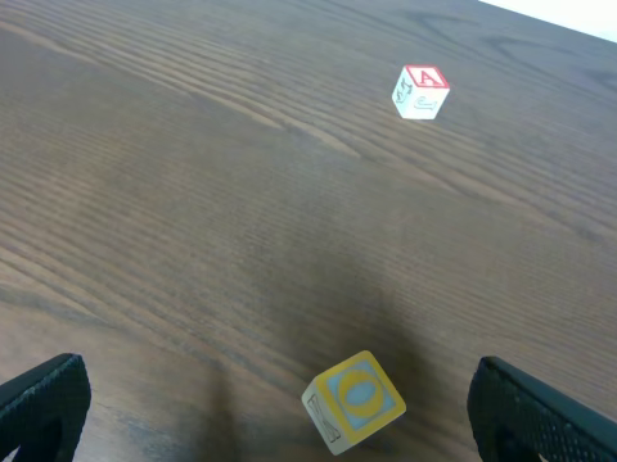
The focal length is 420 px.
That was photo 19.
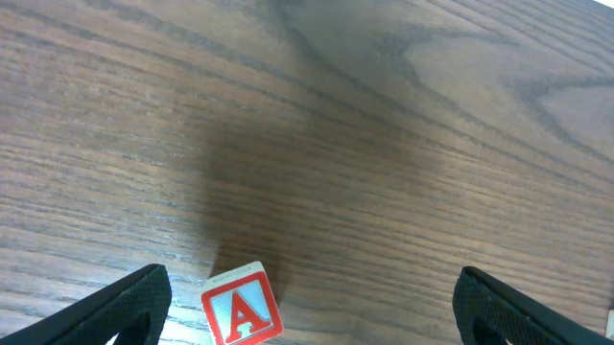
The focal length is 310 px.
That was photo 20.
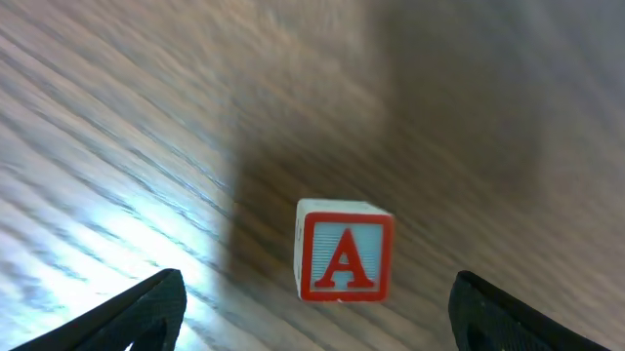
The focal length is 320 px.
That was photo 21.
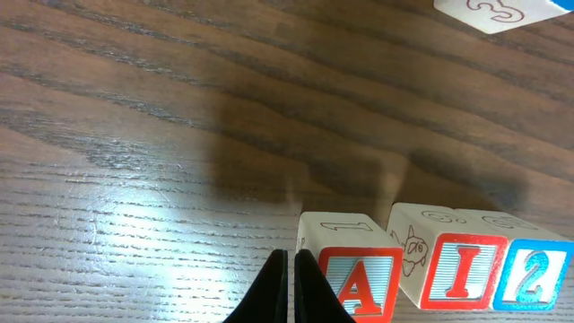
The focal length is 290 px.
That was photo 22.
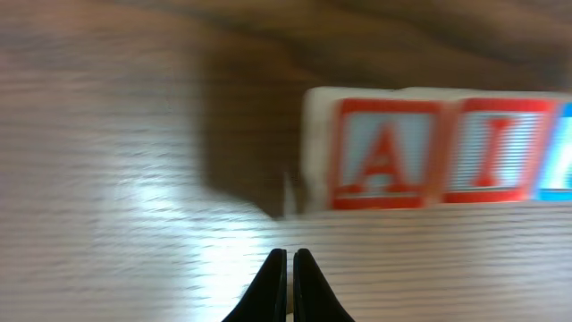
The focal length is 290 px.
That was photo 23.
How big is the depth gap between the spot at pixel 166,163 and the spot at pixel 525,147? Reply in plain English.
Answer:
Behind the spot at pixel 525,147, at a greater camera distance, sits the spot at pixel 166,163, by 0.02 m.
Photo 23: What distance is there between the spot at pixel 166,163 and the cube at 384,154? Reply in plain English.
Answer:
The actual distance between the spot at pixel 166,163 and the cube at 384,154 is close to 0.07 m.
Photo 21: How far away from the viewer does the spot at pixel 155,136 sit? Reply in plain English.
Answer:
From where the picture was taken, the spot at pixel 155,136 is about 0.12 m away.
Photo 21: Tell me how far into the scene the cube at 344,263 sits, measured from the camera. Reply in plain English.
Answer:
As far as I can tell, the cube at 344,263 is 0.10 m from the camera.
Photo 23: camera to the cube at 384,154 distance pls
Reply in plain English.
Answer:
The z-distance from the camera to the cube at 384,154 is 0.07 m.
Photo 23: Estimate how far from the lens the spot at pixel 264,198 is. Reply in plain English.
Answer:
The spot at pixel 264,198 sits 0.11 m from the camera.
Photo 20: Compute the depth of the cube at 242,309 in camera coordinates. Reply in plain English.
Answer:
In camera coordinates, the cube at 242,309 has a depth of 0.14 m.
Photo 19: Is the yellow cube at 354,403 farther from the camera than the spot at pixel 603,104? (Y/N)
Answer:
N.
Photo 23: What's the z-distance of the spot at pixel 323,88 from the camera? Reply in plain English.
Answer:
The z-distance from the camera to the spot at pixel 323,88 is 0.10 m.
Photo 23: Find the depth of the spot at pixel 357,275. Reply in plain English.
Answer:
Relative to the camera, the spot at pixel 357,275 sits at a depth of 0.12 m.
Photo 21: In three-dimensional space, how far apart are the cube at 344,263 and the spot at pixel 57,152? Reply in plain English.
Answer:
The spot at pixel 57,152 lies at a distance from the cube at 344,263 of about 0.11 m.
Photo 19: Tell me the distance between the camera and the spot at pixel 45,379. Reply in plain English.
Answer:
The spot at pixel 45,379 lies at roughly 0.08 m from the camera.
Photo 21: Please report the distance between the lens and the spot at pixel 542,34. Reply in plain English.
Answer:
Looking through the camera, the spot at pixel 542,34 is about 0.14 m away.
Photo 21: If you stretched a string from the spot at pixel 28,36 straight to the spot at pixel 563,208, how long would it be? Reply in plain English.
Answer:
A straight line from the spot at pixel 28,36 to the spot at pixel 563,208 would be 0.23 m long.
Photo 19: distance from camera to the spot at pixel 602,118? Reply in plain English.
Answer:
The z-distance from the camera to the spot at pixel 602,118 is 0.41 m.
